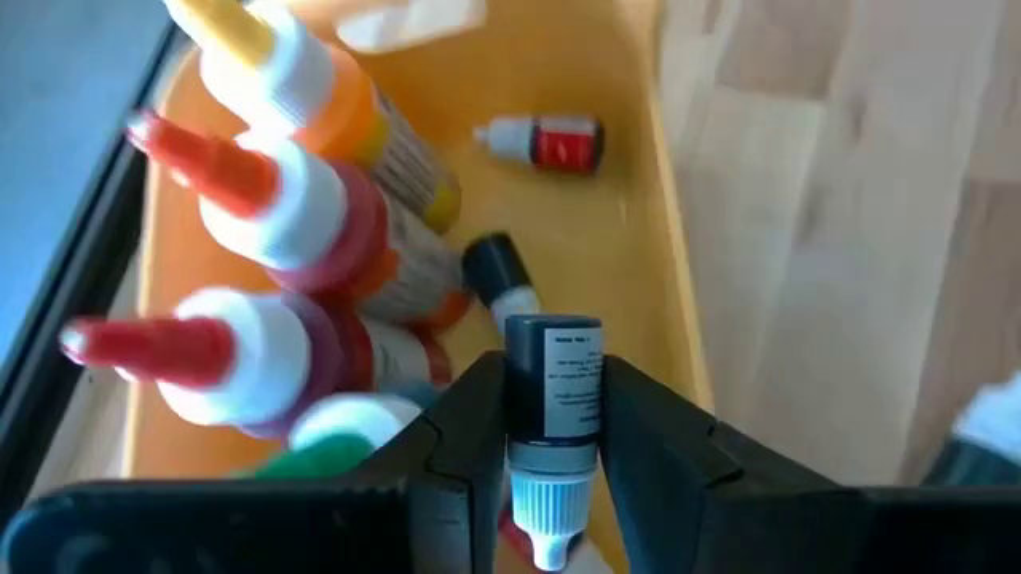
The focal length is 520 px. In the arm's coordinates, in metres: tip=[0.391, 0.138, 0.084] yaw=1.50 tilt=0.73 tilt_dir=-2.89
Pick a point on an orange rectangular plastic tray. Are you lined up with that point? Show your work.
Orange rectangular plastic tray: pixel (630, 239)
Going straight down, the gripper lands at: (561, 383)
Gap right in the picture ≈ 0.014 m
Gap up in the picture ≈ 0.060 m
Picture right, in the arm's axes = (cos(yaw), sin(yaw)) = (cos(1.50), sin(1.50)) = (0.071, 0.997)
Picture up, in the arm's axes = (-sin(yaw), cos(yaw)) = (-0.997, 0.071)
Move = gap right · picture right + gap up · picture up = 0.014 · (0.071, 0.997) + 0.060 · (-0.997, 0.071) = (-0.059, 0.018) m
Goal = tip + move = (0.391, 0.138) + (-0.059, 0.018) = (0.332, 0.156) m
Distance to move = √((-0.059)² + 0.018²) = 0.062 m
Lined up (within 0.02 m)? 0.062 ≥ 0.02, so no
